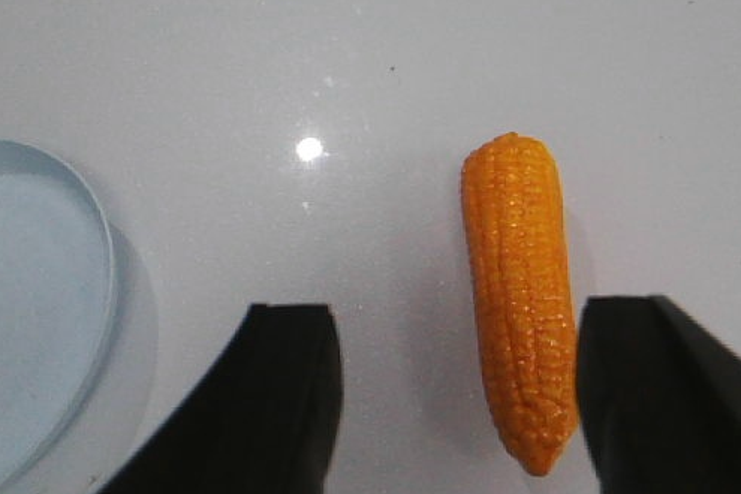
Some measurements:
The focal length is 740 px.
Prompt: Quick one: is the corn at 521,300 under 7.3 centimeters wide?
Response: Yep.

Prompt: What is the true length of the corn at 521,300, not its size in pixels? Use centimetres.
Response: The object referred to as the corn at 521,300 is roughly 13.6 centimeters long.

